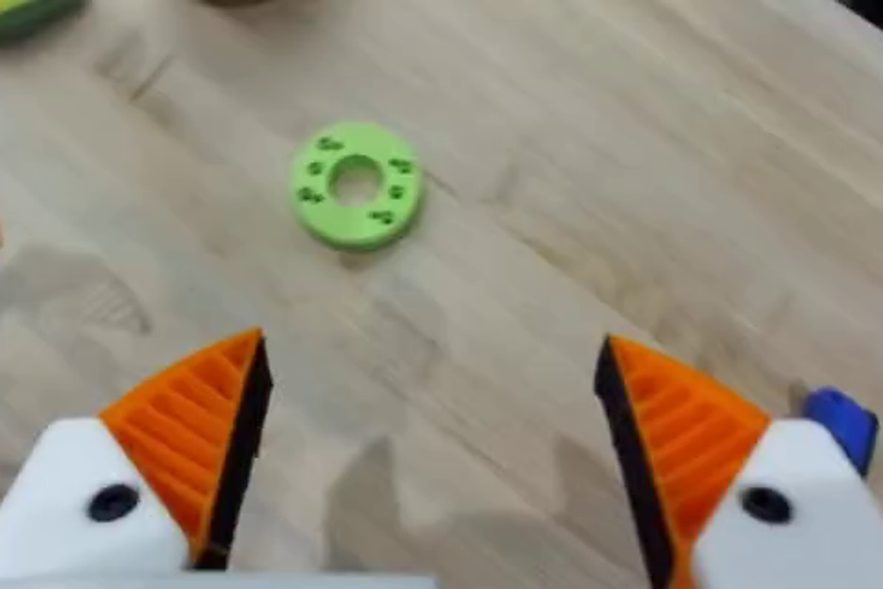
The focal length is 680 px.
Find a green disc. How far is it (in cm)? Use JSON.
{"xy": [362, 228], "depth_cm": 44.7}
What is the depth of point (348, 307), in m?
0.454
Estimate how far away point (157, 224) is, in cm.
46.3
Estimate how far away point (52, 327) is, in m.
0.444
